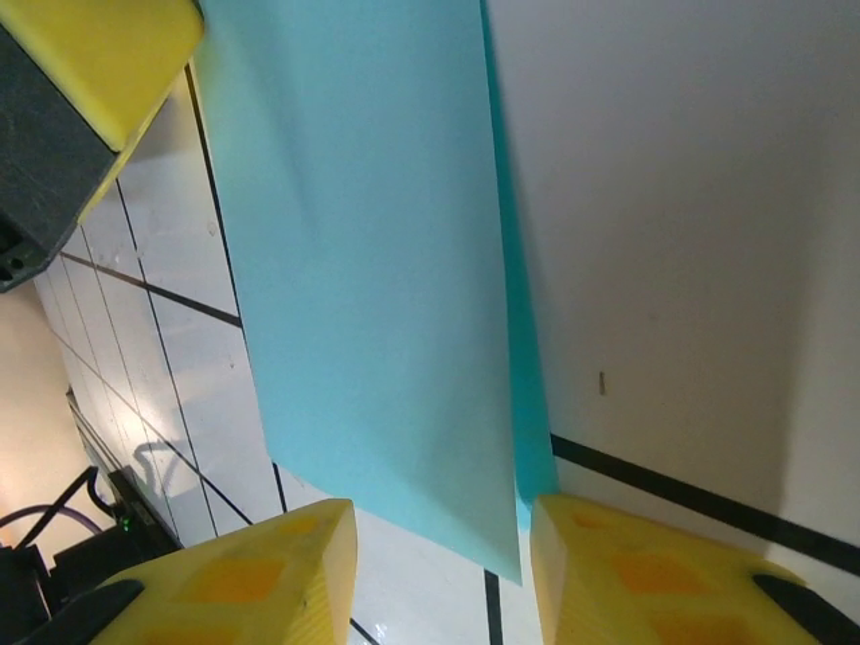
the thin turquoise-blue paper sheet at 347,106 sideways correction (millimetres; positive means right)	-18
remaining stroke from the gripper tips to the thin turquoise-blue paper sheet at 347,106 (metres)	0.040
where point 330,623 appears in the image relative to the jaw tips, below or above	below
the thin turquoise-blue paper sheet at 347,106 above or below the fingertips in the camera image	above
